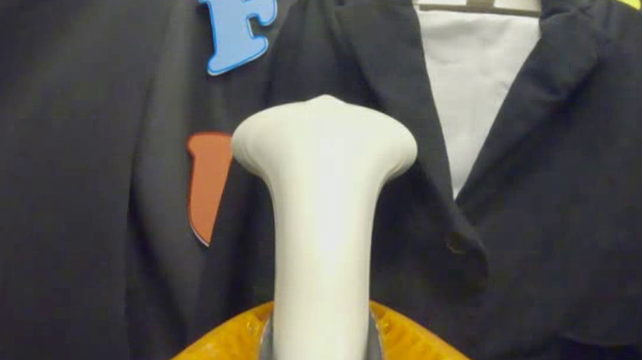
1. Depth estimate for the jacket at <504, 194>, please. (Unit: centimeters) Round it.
The camera is 25cm from the jacket at <504, 194>.
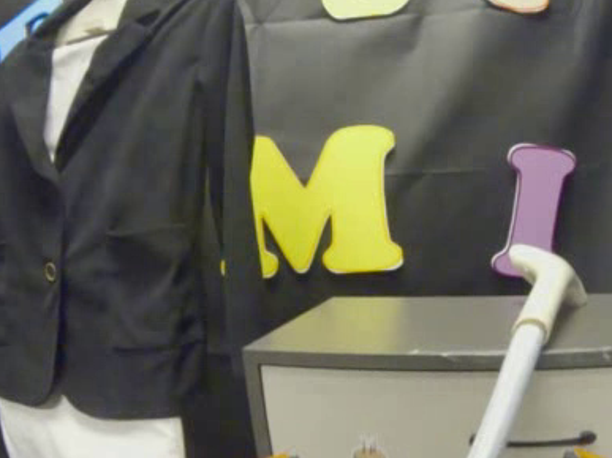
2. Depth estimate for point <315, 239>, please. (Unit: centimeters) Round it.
The camera is 96cm from point <315, 239>.
